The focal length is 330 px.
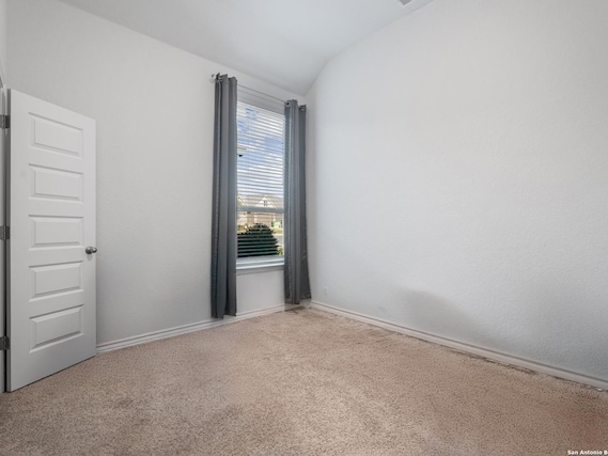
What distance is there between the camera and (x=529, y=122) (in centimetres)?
247

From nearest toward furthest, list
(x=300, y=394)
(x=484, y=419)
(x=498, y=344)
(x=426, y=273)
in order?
(x=484, y=419) → (x=300, y=394) → (x=498, y=344) → (x=426, y=273)

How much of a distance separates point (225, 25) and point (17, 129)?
213 cm

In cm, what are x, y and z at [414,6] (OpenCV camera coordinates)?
(108, -217, 318)

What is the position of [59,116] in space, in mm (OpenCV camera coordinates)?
(-1863, -848, 2585)

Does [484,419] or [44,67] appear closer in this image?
[484,419]

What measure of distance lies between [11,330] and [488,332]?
3571 millimetres

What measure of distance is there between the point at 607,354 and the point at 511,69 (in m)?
2.20

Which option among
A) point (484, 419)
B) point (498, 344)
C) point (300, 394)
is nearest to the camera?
point (484, 419)

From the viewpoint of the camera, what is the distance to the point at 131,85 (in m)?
3.14

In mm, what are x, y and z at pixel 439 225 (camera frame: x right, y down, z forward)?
(1292, -20, 3064)

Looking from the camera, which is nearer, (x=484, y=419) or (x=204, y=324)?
(x=484, y=419)

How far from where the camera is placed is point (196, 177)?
141 inches

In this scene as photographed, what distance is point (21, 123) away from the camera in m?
2.36

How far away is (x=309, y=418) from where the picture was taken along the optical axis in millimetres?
1891

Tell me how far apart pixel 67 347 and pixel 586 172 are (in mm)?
4058

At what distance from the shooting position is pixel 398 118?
3.43 m

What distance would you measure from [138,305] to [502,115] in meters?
3.65

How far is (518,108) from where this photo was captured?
2528mm

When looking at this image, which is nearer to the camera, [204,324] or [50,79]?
[50,79]

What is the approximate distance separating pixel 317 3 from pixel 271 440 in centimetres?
368

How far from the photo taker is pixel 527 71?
2.48 metres

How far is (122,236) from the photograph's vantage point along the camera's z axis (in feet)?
10.2
